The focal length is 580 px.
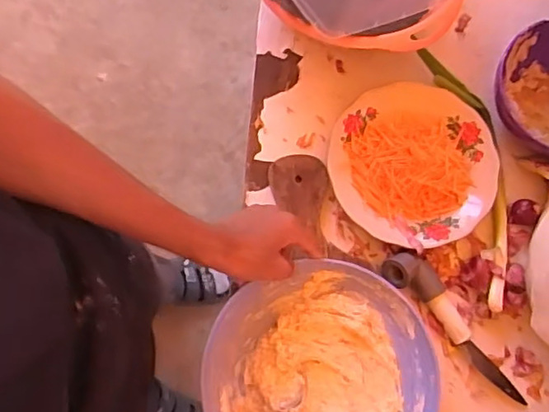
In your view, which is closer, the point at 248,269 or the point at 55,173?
the point at 55,173

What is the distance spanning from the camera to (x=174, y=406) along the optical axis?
117.6 centimetres

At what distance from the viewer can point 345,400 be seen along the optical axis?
1.849 feet

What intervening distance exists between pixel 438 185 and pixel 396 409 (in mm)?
233

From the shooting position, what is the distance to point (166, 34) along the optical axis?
1.470m

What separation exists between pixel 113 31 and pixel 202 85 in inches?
10.25

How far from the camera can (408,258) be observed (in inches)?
23.53

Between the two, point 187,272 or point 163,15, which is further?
point 163,15

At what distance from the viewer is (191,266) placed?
126.9cm

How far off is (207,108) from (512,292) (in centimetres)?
95.9

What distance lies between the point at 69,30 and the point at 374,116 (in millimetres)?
1075

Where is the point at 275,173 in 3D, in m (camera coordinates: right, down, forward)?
(0.001, -0.035, 0.634)

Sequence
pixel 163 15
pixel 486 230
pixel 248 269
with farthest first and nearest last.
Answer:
pixel 163 15 → pixel 486 230 → pixel 248 269

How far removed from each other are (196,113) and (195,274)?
1.289ft

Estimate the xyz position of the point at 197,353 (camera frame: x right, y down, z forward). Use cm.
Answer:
(-16.7, 32.1, 126.1)

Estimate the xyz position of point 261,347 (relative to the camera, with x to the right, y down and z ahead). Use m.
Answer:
(-0.012, 0.138, 0.569)

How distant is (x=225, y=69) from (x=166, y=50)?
0.157 m

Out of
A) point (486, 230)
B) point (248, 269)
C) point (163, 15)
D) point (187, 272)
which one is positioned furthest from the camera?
point (163, 15)

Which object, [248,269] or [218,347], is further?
[218,347]

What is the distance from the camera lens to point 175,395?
121.5cm

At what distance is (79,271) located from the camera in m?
0.377

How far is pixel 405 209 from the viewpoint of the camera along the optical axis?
0.630m

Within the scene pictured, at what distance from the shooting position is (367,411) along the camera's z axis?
56.4 centimetres
